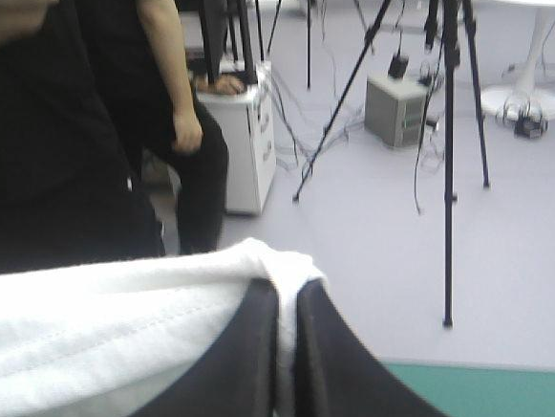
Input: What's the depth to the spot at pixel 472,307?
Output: 1.62 meters.
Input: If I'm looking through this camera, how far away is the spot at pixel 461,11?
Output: 1.48 meters.
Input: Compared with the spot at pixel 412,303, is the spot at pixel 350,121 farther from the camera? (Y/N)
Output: Y.
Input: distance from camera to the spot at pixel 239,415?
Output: 0.07 meters.
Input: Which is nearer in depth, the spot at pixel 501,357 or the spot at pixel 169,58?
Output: The spot at pixel 169,58.
